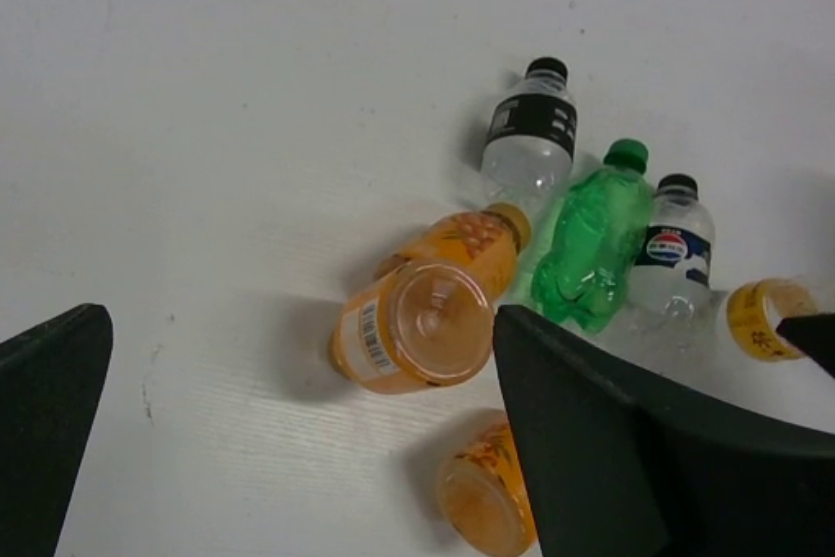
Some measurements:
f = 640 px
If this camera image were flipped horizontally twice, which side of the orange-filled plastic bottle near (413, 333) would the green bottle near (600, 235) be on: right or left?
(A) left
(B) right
B
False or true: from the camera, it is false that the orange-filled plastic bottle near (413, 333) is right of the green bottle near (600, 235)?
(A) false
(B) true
B
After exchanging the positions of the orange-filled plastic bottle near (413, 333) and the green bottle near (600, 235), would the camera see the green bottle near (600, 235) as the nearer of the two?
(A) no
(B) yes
B
